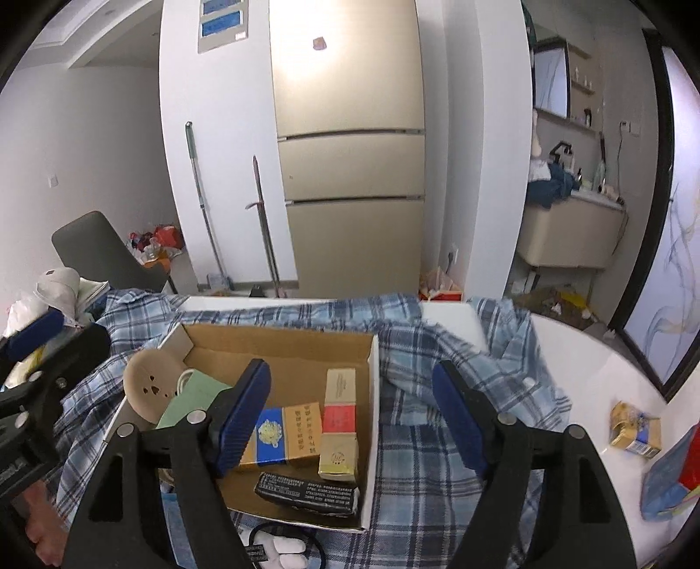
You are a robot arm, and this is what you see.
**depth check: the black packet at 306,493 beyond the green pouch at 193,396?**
No

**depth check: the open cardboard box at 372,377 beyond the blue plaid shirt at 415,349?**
No

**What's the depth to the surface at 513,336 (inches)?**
10.9

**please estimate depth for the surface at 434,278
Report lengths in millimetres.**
1386

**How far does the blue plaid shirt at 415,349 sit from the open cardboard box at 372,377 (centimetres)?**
7.5

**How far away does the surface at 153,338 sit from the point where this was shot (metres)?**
0.321

